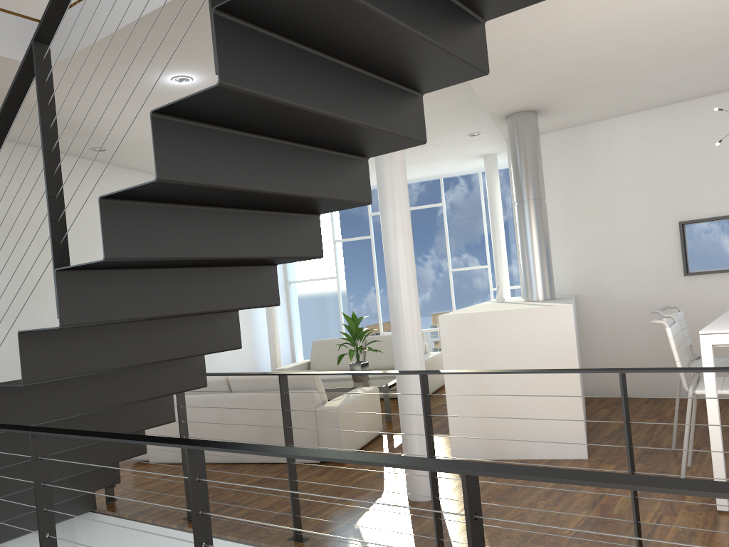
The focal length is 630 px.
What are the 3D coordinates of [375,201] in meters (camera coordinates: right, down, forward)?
(0.15, -1.19, 8.45)

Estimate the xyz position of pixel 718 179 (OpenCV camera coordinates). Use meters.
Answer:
(2.56, -0.80, 4.56)

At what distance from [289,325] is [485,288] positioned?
2774mm

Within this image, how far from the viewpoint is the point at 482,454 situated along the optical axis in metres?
3.62

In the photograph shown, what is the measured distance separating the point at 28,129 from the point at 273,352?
4034mm

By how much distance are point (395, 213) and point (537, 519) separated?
149 cm

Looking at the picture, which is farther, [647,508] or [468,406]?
[468,406]

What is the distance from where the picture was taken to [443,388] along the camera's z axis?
630cm

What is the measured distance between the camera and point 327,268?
8.69 m

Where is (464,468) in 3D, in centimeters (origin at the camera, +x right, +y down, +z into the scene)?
(16, 29, 103)

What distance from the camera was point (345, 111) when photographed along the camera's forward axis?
1759 millimetres

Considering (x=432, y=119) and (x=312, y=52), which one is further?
(x=432, y=119)

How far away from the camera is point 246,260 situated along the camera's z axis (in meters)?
2.14

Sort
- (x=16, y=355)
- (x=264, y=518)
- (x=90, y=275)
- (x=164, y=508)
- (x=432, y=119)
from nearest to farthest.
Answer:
(x=90, y=275)
(x=264, y=518)
(x=164, y=508)
(x=16, y=355)
(x=432, y=119)

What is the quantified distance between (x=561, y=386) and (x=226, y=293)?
202cm

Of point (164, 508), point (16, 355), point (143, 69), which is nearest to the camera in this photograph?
point (164, 508)

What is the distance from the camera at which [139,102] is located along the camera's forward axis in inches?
163

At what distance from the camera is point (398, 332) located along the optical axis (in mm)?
3024

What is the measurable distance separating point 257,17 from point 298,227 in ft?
3.12

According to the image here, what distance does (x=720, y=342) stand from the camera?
249 centimetres

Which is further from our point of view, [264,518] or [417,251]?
[417,251]

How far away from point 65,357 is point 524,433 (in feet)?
8.05

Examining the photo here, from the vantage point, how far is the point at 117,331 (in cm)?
222
